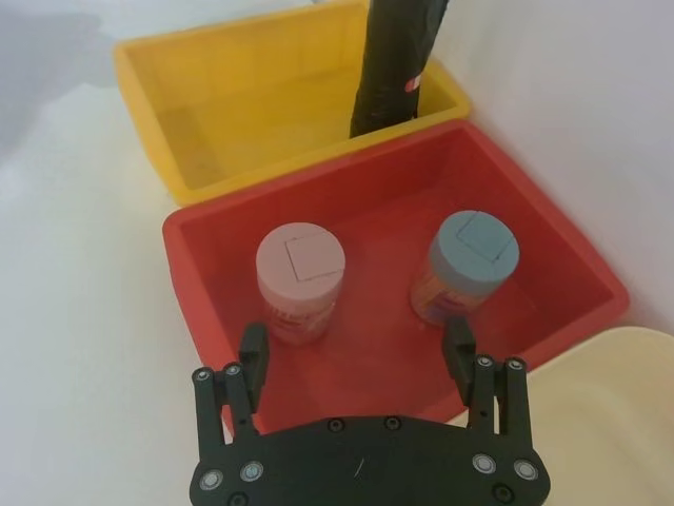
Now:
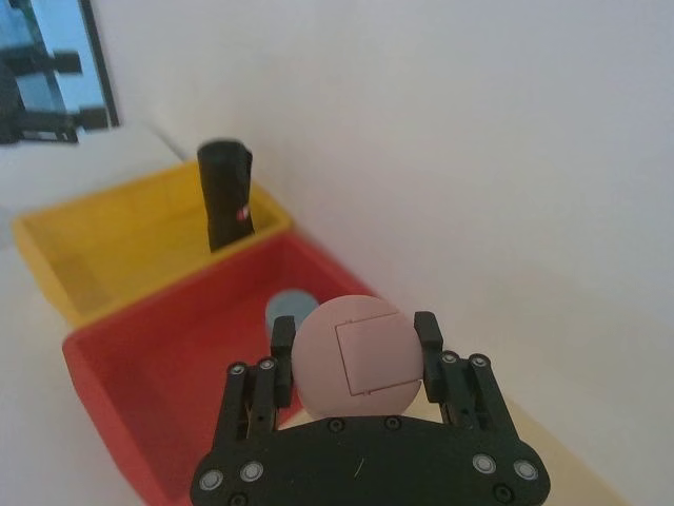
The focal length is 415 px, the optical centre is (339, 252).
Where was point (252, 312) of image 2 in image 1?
[392, 224]
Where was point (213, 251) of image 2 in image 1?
[355, 134]
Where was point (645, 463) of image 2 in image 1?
out of view
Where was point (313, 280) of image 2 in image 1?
[487, 199]
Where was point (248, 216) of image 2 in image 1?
[417, 89]
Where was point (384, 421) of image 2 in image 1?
on the gripper
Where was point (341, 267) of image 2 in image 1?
[537, 189]
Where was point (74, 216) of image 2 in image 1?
[187, 55]
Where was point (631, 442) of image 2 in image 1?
out of view
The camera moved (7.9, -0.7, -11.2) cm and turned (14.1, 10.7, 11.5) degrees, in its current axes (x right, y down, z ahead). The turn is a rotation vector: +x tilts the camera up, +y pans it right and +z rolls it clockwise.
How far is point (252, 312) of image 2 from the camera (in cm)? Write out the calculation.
Same point in image 1: (392, 224)
Lens distortion: small
Without the rotation = (392, 224) rotated by (-14.1, -10.7, -11.5) degrees = (318, 324)
Disparity in x = 318 - 252 = 66 px
Pixels from centre = 318 - 339 = -21 px
Depth = (focal length * move right - pixels from centre * move ahead) / disparity = (415 * 7.9 - (-21) * (-11.2)) / 66 = (3278.5 - 235.2) / 66 = 3043.3 / 66 = 46.1 cm
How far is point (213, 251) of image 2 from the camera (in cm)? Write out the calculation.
Same point in image 1: (355, 134)
Lens distortion: small
Without the rotation = (355, 134) rotated by (-14.1, -10.7, -11.5) degrees = (265, 245)
Disparity in x = 265 - 213 = 52 px
Pixels from centre = 265 - 339 = -74 px
Depth = (focal length * move right - pixels from centre * move ahead) / disparity = (415 * 7.9 - (-74) * (-11.2)) / 52 = (3278.5 - 828.8) / 52 = 2449.7 / 52 = 47.1 cm
